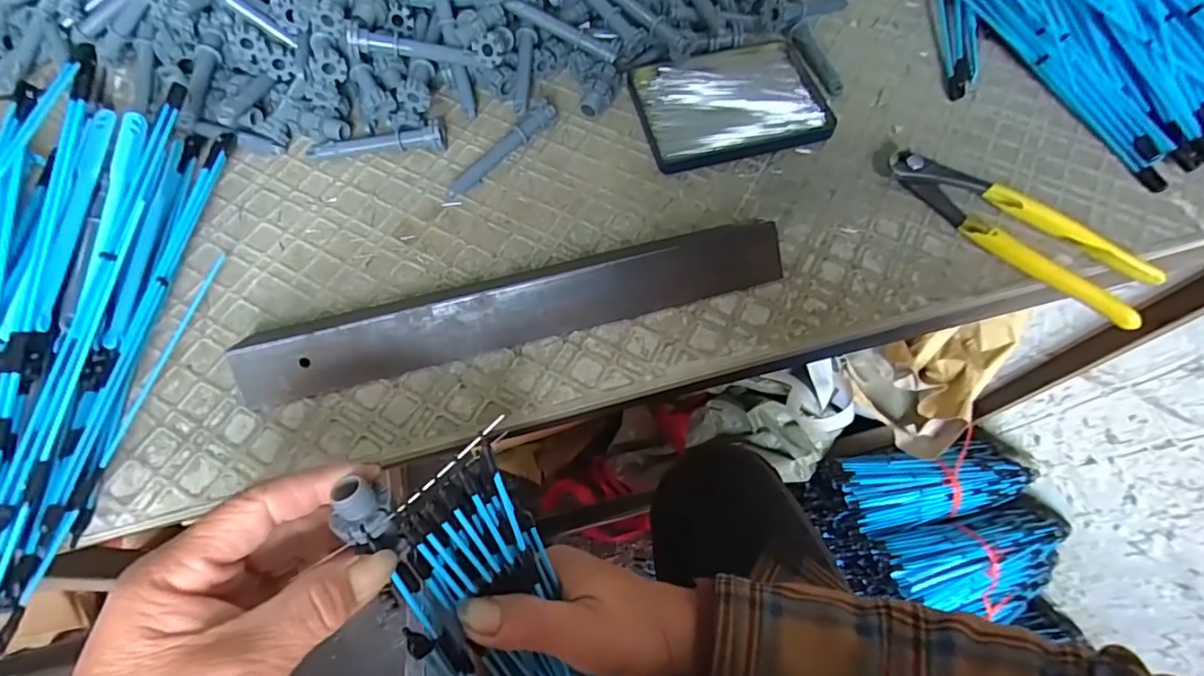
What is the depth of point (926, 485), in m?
0.844
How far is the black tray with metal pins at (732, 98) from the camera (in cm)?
40.2
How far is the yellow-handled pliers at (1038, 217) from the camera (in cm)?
35.0
